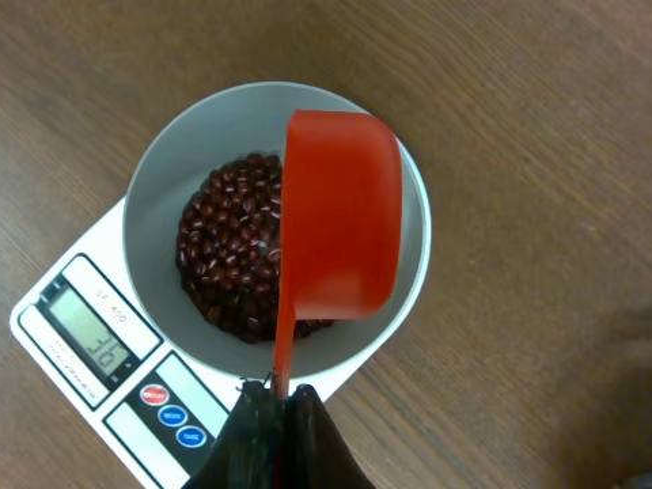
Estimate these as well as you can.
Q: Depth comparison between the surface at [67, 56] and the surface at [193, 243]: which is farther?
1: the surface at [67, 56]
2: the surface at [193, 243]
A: 1
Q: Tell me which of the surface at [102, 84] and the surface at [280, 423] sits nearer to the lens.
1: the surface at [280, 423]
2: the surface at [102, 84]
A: 1
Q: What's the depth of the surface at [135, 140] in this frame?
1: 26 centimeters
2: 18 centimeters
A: 1
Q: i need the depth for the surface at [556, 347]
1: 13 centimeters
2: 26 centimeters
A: 2
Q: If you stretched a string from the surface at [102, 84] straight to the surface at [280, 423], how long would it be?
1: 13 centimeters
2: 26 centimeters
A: 2
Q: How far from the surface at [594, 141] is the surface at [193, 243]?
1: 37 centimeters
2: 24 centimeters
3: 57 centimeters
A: 2
